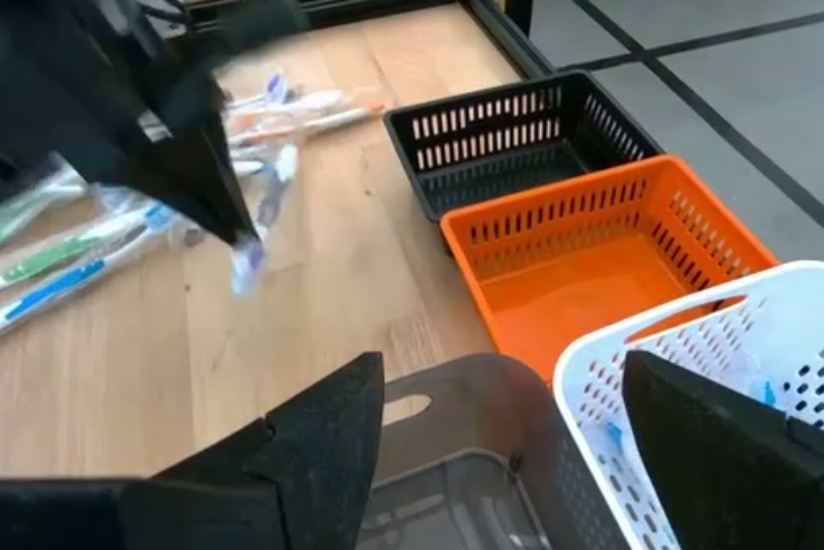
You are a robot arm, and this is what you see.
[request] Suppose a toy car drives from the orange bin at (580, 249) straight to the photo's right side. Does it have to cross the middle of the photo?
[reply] no
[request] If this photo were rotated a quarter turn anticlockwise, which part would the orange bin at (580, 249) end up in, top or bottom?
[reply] top
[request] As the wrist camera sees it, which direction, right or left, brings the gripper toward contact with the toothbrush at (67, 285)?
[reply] left
